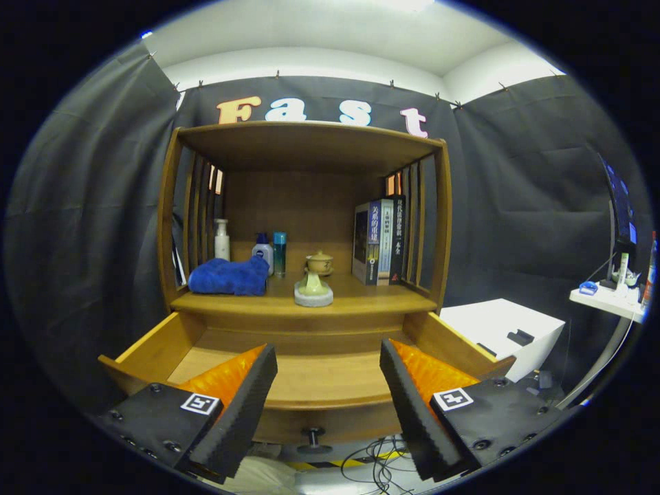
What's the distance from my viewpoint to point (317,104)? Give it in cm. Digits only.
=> 96.2
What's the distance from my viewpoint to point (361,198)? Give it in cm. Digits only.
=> 70.6
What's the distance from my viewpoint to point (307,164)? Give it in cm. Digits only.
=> 58.5
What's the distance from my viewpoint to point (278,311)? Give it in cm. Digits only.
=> 36.2
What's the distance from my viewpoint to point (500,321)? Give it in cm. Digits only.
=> 52.3
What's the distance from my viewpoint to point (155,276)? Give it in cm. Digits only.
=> 86.0
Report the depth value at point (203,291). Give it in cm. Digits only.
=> 40.0
